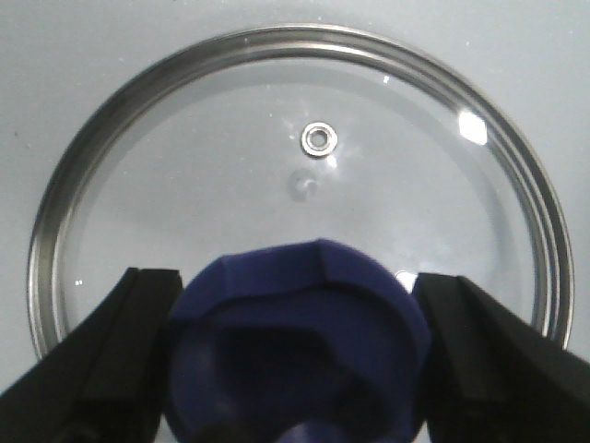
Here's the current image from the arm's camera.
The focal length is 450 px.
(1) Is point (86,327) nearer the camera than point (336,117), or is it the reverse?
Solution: point (86,327)
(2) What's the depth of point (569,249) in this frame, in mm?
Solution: 154
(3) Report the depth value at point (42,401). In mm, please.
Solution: 69
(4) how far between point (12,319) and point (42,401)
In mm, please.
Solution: 110
